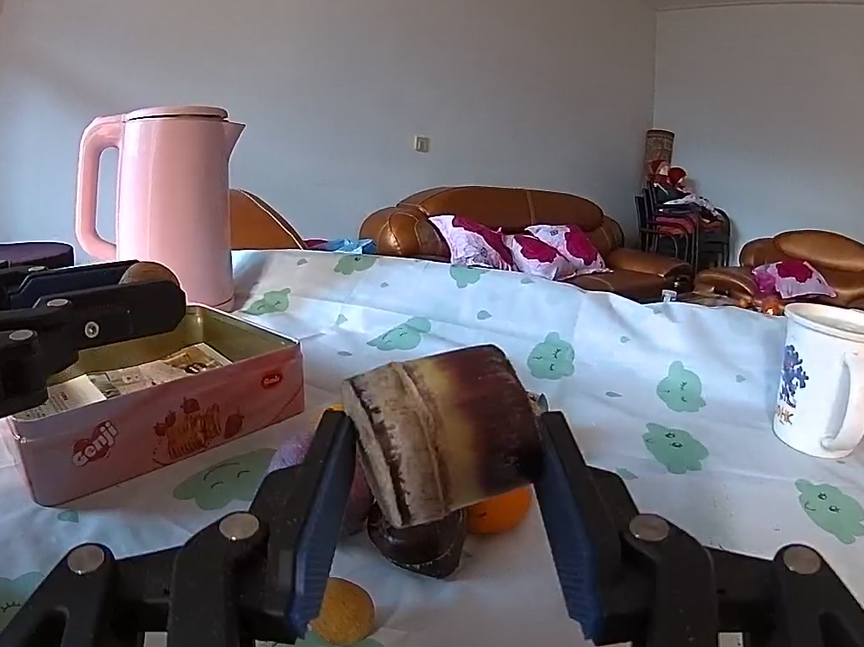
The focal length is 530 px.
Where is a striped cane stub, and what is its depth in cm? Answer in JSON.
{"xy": [439, 433], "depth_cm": 9.9}
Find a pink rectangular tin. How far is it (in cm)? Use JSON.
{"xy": [157, 426], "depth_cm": 25.1}
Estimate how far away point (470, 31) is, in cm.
318.1
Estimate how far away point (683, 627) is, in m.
0.053
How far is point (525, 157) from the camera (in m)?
3.621
